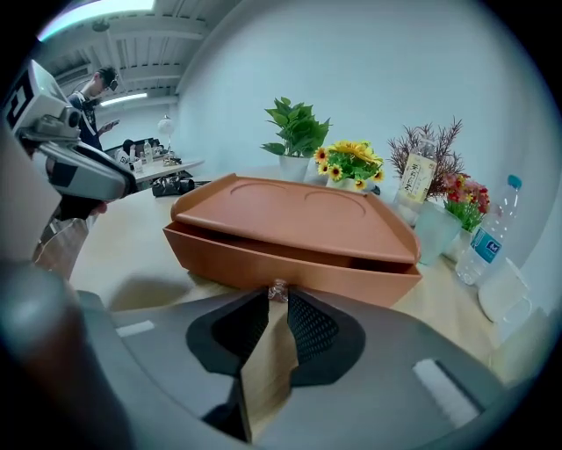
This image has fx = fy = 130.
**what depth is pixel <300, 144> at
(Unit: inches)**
about 14.6 inches

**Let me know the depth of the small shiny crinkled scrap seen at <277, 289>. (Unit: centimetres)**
about 11.4 centimetres

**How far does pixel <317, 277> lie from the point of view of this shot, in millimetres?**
about 105 millimetres

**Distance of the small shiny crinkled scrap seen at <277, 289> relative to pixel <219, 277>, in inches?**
about 2.6 inches

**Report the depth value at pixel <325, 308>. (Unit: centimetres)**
about 7.0 centimetres

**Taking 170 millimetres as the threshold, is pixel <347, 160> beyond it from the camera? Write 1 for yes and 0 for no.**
1

